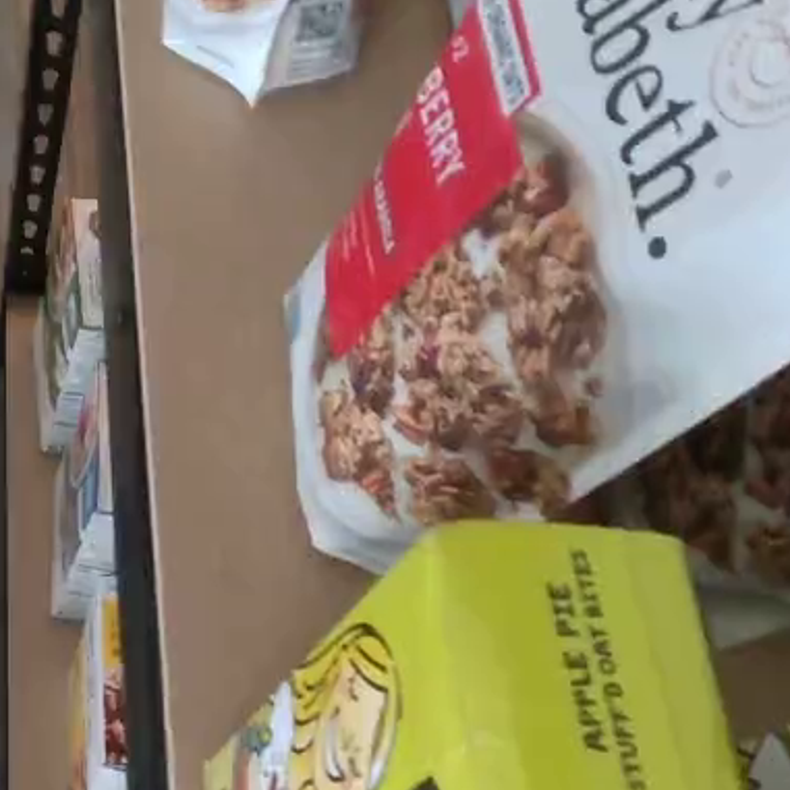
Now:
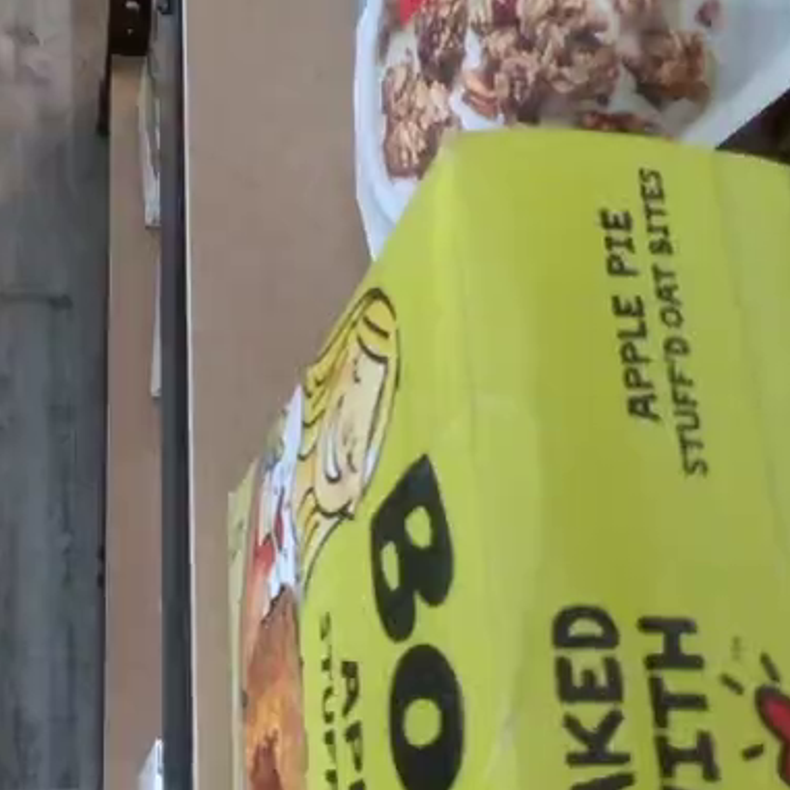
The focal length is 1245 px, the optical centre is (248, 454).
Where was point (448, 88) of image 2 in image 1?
[381, 416]
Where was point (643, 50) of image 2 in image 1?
[544, 408]
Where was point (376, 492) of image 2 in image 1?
out of view
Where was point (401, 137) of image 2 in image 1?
[339, 449]
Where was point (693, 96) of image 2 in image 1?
[582, 442]
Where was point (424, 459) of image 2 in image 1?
[430, 781]
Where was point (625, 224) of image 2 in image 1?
[565, 595]
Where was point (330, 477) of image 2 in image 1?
[332, 775]
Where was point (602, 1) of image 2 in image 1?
[508, 368]
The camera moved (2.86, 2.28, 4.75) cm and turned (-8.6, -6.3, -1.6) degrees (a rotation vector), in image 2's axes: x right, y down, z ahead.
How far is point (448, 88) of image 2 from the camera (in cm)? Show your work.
Match in image 1: (381, 416)
Lens distortion: small
Without the rotation = (381, 416) rotated by (8.6, 6.3, 1.6) degrees = (529, 230)
Disparity in y = 230 - 88 = 142 px
Pixels from centre = 230 - 454 = -224 px
Depth = (focal length · move down - pixels from centre · move ahead) / disparity = (1245 · 2.28 - (-224) · 4.75) / 142 = (2838.6 - (-1064)) / 142 = 3902.6 / 142 = 27.5 cm
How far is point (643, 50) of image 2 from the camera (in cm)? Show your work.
Match in image 1: (544, 408)
Lens distortion: small
Without the rotation = (544, 408) rotated by (8.6, 6.3, 1.6) degrees = (704, 224)
Disparity in y = 224 - 50 = 174 px
Pixels from centre = 224 - 454 = -230 px
Depth = (focal length · move down - pixels from centre · move ahead) / disparity = (1245 · 2.28 - (-230) · 4.75) / 174 = (2838.6 - (-1092.5)) / 174 = 3931.1 / 174 = 22.6 cm
